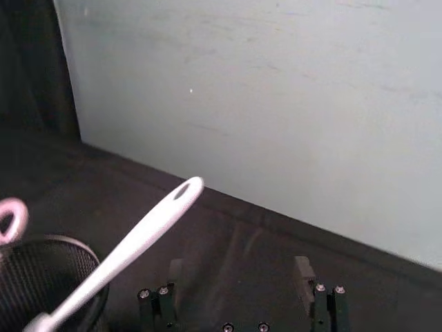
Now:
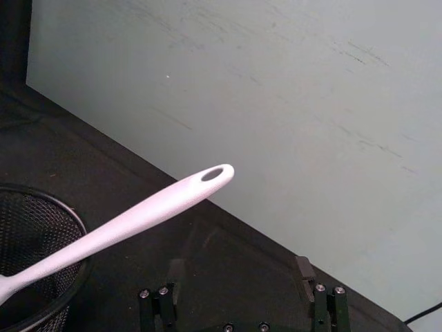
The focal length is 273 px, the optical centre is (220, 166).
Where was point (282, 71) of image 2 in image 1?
[299, 49]
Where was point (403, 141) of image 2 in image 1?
out of view
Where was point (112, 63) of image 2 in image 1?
[140, 93]
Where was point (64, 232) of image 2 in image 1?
[88, 266]
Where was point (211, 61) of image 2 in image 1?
[226, 62]
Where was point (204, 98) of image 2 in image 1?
[230, 100]
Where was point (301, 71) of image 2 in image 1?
[320, 42]
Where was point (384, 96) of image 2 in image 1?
[426, 36]
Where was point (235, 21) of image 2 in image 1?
[237, 15]
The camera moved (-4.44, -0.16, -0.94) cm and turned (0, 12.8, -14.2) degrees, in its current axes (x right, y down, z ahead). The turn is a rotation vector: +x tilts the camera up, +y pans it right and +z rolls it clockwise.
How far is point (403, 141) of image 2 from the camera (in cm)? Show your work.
Match in image 1: out of view, so can't triangulate
Depth by eye ≈ 57.4 cm
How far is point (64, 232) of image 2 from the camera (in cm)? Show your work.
Match in image 1: (88, 266)
Lens distortion: small
Corrected for the turn = (88, 266) rotated by (0, -12.8, 14.2) degrees = (-23, 233)
Disparity in x = -23 − 64 = -87 px
Pixels from centre = -23 − 220 = -243 px
Depth = (focal length × move right − pixels from centre × move ahead) / disparity = (273 × (-4.44) − (-243) × (-0.94)) / (-87) = (-1212.12 − 228.42) / (-87) = -1440.54 / (-87) = 16.6 cm
